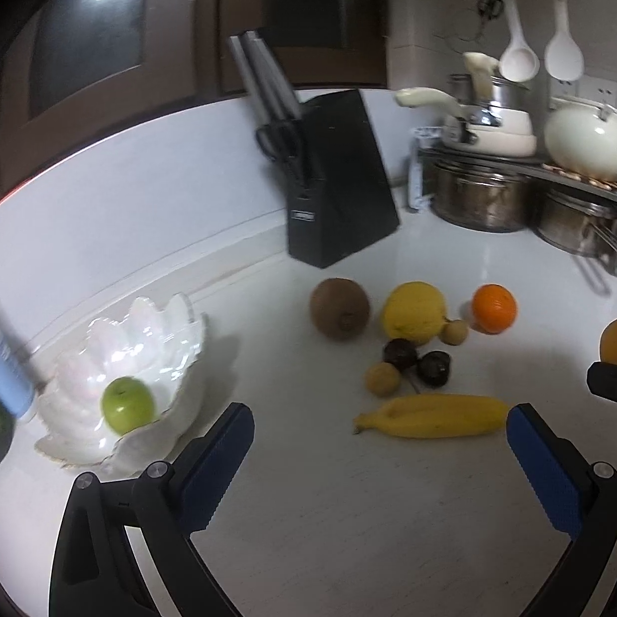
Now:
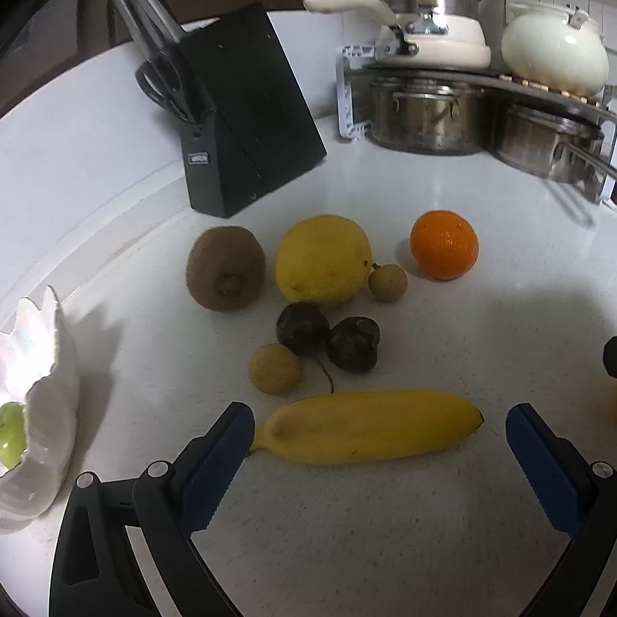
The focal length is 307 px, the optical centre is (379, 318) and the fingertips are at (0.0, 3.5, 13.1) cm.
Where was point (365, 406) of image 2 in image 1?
[446, 400]
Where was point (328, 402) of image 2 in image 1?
[422, 397]
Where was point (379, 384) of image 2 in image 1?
[450, 391]
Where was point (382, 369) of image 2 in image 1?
[450, 386]
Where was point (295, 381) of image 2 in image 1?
[395, 388]
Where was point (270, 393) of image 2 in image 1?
[378, 394]
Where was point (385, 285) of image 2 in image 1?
[454, 333]
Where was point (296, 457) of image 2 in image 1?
[397, 431]
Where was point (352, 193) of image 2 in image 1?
[418, 258]
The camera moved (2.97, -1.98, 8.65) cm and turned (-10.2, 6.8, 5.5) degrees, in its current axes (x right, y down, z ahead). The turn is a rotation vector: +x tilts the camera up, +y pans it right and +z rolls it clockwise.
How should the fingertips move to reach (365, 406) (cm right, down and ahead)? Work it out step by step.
In image 1: (446, 400)
Lens distortion: small
With the camera's turn undone = (446, 400) rotated by (10.2, -6.8, -5.5) degrees = (412, 338)
Parallax in y = 338 - 406 = -68 px
Pixels from centre = 338 - 318 = 20 px
Depth = (focal length × move down - pixels from centre × move ahead) / parallax = (307 × (-1.98) - 20 × 8.65) / (-68) = (-607.86 - 173) / (-68) = -780.86 / (-68) = 11.5 cm
Right of the camera = (x - centre x) × depth / focal length = (365 - 379) × 11.5 / 307 = -0.5 cm
Down from the camera = (y - centre y) × depth / focal length = (406 - 318) × 11.5 / 307 = 3.3 cm
From the fingertips = (right, down, depth) - fingertips = (-0.5, 3.3, 11.5) - (0.0, 3.5, 13.1) = (-0.5, -0.2, -1.6) cm
Is that point where the fingertips would close? yes
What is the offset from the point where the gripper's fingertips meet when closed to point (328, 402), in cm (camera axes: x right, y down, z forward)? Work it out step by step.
In image 1: (422, 397)
Lens distortion: small
With the camera's turn undone = (422, 397) rotated by (10.2, -6.8, -5.5) degrees = (389, 338)
Parallax in y = 338 - 402 = -64 px
Pixels from centre = 338 - 318 = 20 px
Depth = (focal length × move down - pixels from centre × move ahead) / parallax = (307 × (-1.98) - 20 × 8.65) / (-64) = (-607.86 - 173) / (-64) = -780.86 / (-64) = 12.2 cm
Right of the camera ≈ -2.1 cm
Down from the camera ≈ 3.5 cm
From the fingertips = (right, down, depth) - fingertips = (-2.1, 3.5, 12.2) - (0.0, 3.5, 13.1) = (-2.1, 0.0, -0.9) cm
Is that point where the fingertips would close? maybe
